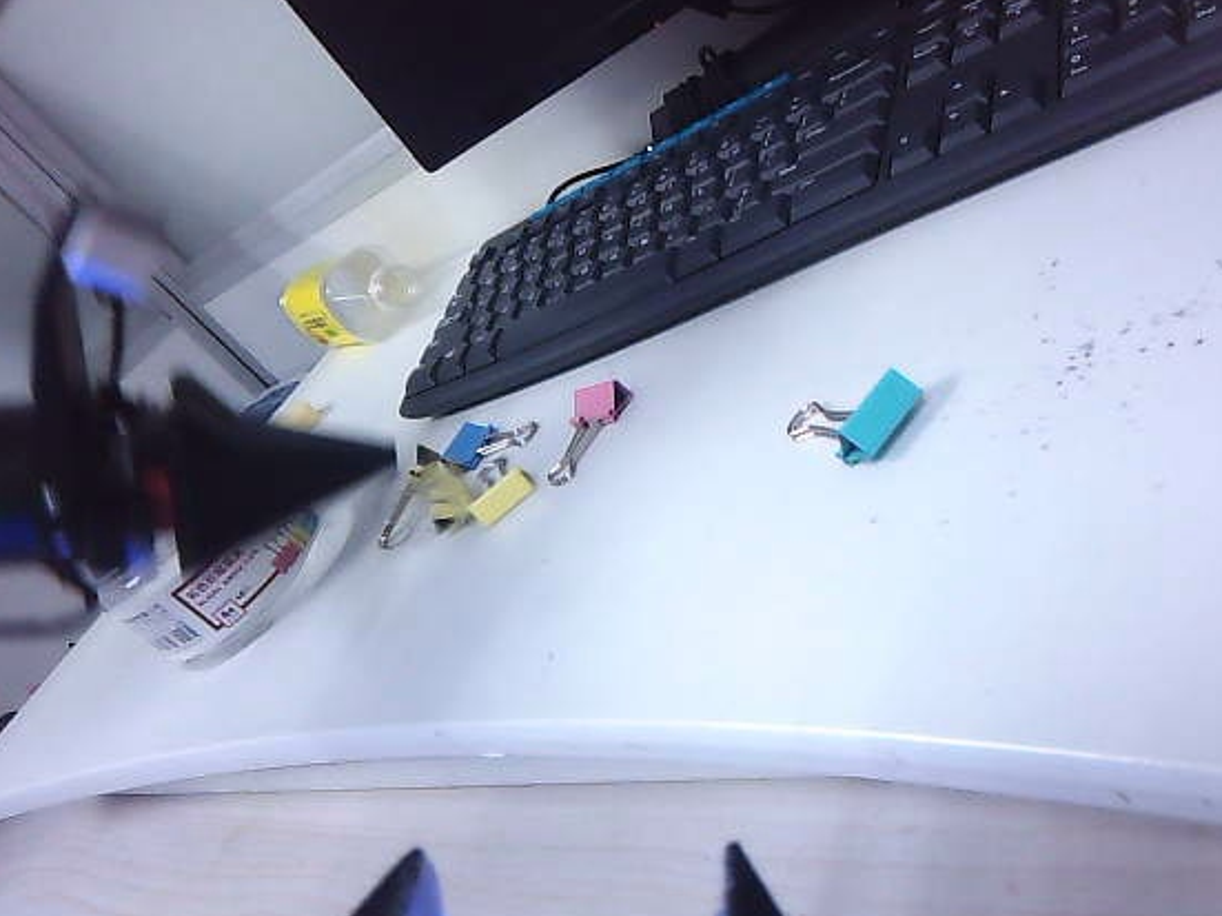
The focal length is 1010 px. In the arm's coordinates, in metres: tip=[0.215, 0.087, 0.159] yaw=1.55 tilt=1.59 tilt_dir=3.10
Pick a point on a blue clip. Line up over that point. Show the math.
Blue clip: pixel (870, 426)
Where the gripper would land: below the picture
Offset right in the picture ≈ 0.022 m
Offset up in the picture ≈ 0.185 m
Picture right, in the arm's axes = (cos(yaw), sin(yaw)) = (cos(1.55), sin(1.55)) = (0.021, 1.000)
Picture up, in the arm's axes = (-sin(yaw), cos(yaw)) = (-1.000, 0.021)
Move = offset right * picture right + offset up * picture up = 0.022 * (0.021, 1.000) + 0.185 * (-1.000, 0.021) = (-0.185, 0.026) m
New position = tip + move = (0.215, 0.087) + (-0.185, 0.026) = (0.030, 0.113) m
Distance to move = sqrt((-0.185)^2 + 0.026^2) = 0.187 m
Lined up before moving (within 0.02 m)? 0.187 >= 0.02, so no
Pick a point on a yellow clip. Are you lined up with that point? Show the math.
Yellow clip: pixel (515, 486)
Where the gripper would land: below the picture
Offset right in the picture ≈ -0.123 m
Offset up in the picture ≈ 0.283 m
Picture right, in the arm's axes = (cos(yaw), sin(yaw)) = (cos(1.55), sin(1.55)) = (0.021, 1.000)
Picture up, in the arm's axes = (-sin(yaw), cos(yaw)) = (-1.000, 0.021)
Move = offset right * picture right + offset up * picture up = -0.123 * (0.021, 1.000) + 0.283 * (-1.000, 0.021) = (-0.286, -0.117) m
New position = tip + move = (0.215, 0.087) + (-0.286, -0.117) = (-0.071, -0.030) m
Distance to move = sqrt((-0.286)^2 + (-0.117)^2) = 0.309 m
Lined up (within 0.02 m)? 0.309 >= 0.02, so no
